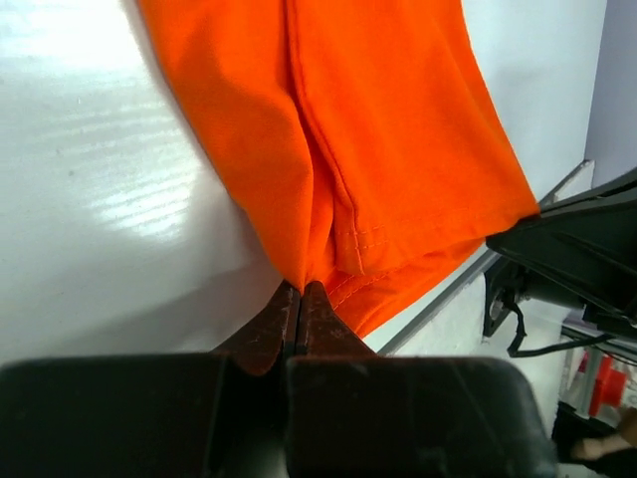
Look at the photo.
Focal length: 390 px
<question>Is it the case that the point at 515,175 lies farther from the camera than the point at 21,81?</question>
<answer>yes</answer>
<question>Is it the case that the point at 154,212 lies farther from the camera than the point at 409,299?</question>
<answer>no</answer>
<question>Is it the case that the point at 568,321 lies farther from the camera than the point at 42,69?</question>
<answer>yes</answer>
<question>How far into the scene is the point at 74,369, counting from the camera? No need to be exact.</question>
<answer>34 mm</answer>
